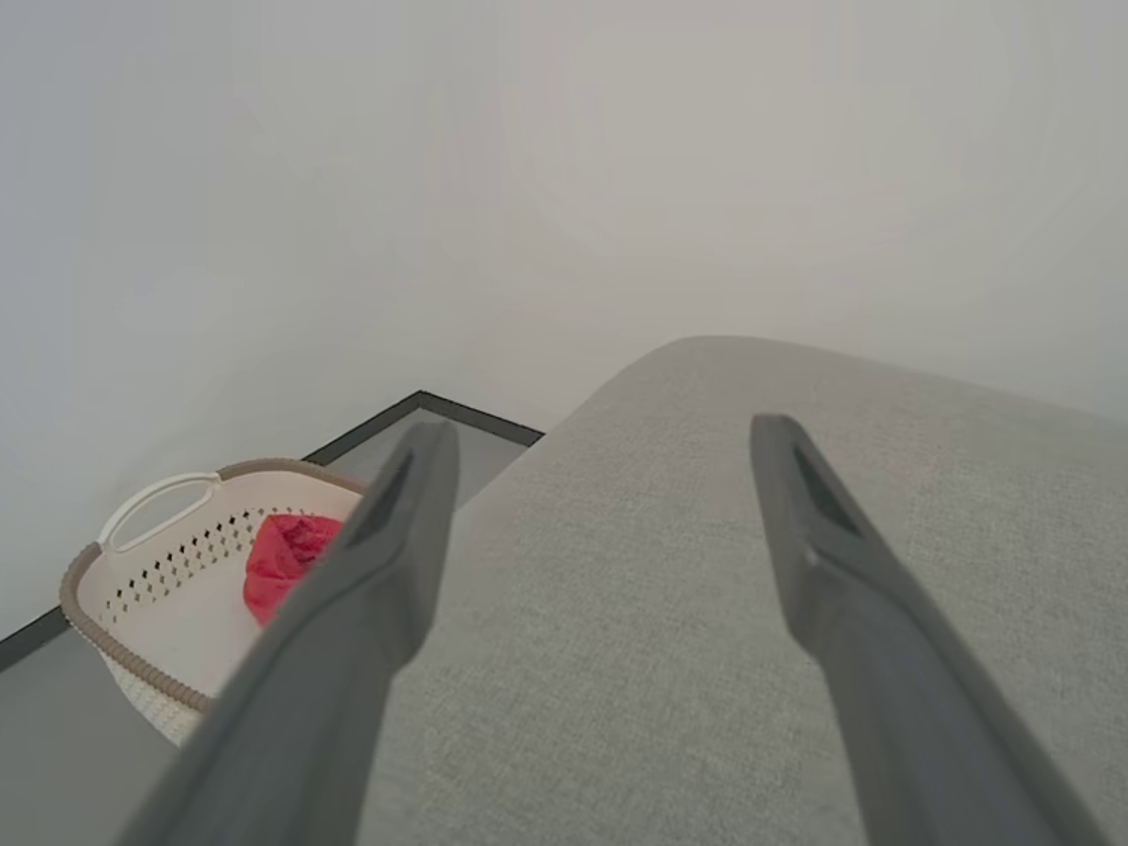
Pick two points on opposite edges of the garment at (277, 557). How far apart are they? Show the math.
Real size ≈ 9.1 cm
Endpoints: (245, 600), (310, 514)
Size in pixels = √((310 - 245)² + (600 - 514)²) = 108 px
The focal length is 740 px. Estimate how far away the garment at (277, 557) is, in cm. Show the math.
Distance = focal length × real size / size in pixels = 740 × 9.1 / 108 = 62.4 cm
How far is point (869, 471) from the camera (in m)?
0.40
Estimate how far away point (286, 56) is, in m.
0.79
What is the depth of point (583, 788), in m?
0.25
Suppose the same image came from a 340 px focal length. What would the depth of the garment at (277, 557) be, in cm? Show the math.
Distance = focal length × real size / size in pixels = 340 × 9.1 / 108 = 28.6 cm
